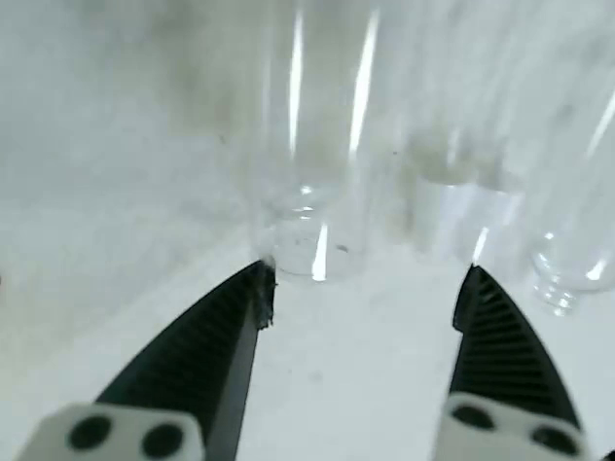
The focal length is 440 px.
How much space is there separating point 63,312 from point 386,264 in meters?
0.139

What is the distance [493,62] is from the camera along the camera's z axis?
17.5 centimetres

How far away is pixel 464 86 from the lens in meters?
0.177

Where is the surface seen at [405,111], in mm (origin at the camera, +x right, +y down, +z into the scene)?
(39, -48, 175)

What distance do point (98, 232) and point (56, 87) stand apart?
52 millimetres

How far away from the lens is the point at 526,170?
202mm

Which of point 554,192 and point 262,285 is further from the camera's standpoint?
point 554,192

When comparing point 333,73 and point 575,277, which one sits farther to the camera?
point 575,277

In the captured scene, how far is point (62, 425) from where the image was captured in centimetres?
7.3

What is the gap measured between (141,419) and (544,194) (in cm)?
20.2

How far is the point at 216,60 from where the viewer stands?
0.150 m

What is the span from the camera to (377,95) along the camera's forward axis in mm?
170

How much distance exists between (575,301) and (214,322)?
0.223m

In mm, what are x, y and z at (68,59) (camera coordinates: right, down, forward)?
(-74, -53, 138)

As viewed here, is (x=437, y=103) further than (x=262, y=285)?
Yes

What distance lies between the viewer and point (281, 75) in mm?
158

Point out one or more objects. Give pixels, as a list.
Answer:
- loose bottle (312, 235)

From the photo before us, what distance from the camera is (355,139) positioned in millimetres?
176
